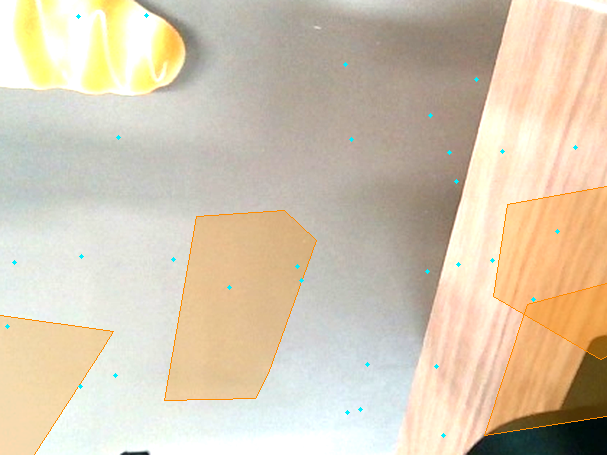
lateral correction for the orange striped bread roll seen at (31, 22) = 13 cm left.
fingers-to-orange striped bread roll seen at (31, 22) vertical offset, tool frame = 14 cm up.
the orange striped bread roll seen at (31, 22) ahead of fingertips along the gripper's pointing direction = 11 cm.
